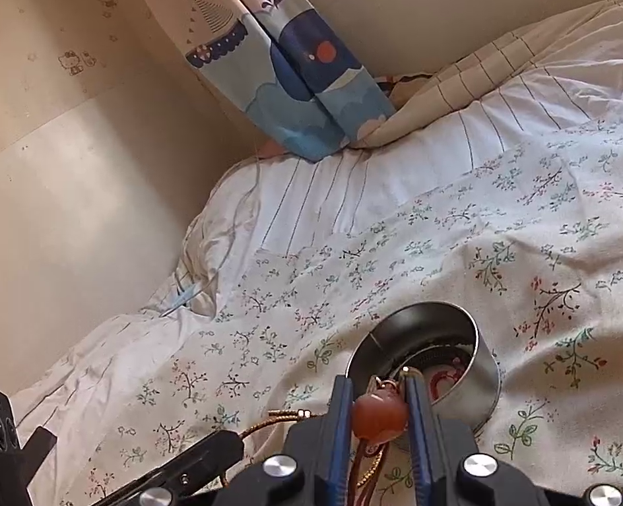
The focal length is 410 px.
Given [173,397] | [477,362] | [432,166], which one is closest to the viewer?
[477,362]

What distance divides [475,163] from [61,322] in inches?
34.43

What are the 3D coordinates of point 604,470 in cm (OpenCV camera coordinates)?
(13.4, 10.1, 13.3)

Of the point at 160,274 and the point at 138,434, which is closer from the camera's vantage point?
the point at 138,434

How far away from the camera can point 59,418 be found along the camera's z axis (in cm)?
49.3

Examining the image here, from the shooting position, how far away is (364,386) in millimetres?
281

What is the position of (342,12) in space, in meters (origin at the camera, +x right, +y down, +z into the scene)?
(0.060, -0.687, 1.010)

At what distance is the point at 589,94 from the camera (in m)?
0.466

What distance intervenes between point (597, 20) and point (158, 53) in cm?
128.8

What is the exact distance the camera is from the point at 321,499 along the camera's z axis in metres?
0.068

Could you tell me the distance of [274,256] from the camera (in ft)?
2.512

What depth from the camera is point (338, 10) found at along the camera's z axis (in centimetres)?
101.3

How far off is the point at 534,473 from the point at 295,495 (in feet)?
0.545

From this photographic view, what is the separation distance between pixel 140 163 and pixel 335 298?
0.834m

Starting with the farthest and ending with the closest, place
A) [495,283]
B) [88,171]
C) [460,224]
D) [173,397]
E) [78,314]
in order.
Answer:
1. [88,171]
2. [78,314]
3. [173,397]
4. [460,224]
5. [495,283]

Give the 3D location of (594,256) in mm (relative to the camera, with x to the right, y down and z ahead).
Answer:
(185, -2, 221)

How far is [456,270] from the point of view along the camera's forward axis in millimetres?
338

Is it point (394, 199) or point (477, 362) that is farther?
point (394, 199)

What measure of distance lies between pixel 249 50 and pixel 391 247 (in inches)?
29.20

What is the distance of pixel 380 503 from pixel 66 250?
0.895 m

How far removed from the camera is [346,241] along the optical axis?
2.173 feet

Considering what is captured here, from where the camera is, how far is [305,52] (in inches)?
37.35

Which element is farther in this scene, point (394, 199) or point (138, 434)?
point (394, 199)
